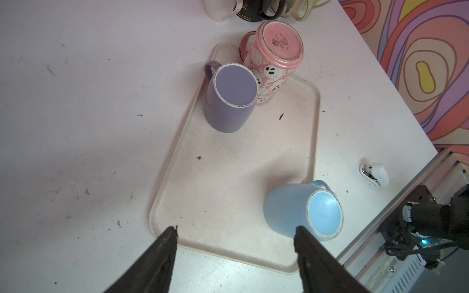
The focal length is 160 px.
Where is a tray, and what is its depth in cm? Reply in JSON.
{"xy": [223, 170], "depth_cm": 29.8}
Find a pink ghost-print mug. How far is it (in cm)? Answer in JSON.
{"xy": [271, 53], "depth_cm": 24.3}
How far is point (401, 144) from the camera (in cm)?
44.8
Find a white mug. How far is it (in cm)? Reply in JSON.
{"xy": [215, 10], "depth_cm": 36.3}
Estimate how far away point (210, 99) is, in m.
0.262
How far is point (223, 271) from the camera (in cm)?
25.8
